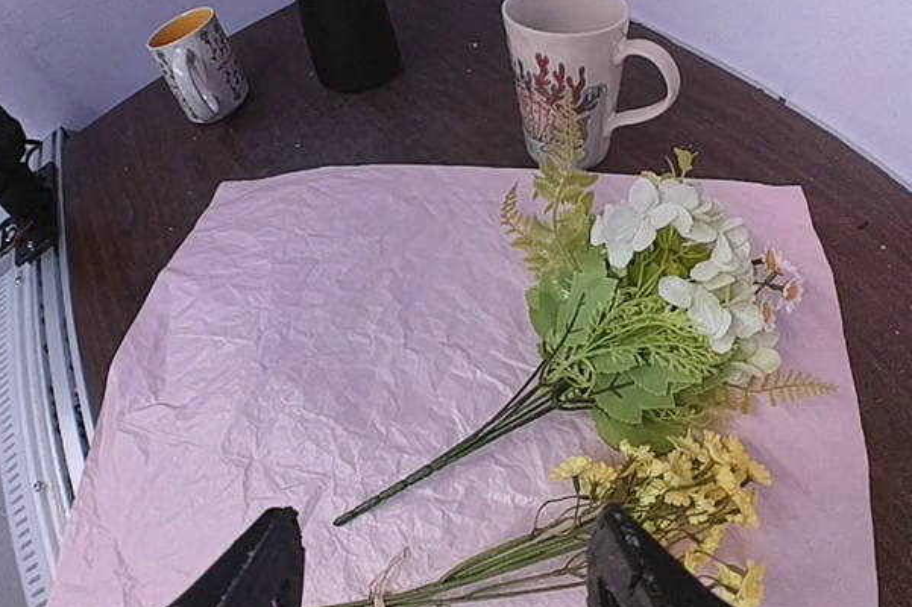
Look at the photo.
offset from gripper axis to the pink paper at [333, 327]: left: 3 inches, down: 4 inches
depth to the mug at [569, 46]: 12 inches
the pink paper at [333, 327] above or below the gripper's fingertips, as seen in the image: above
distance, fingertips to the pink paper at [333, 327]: 11 inches
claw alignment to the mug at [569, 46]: right: 3 inches, up: 4 inches
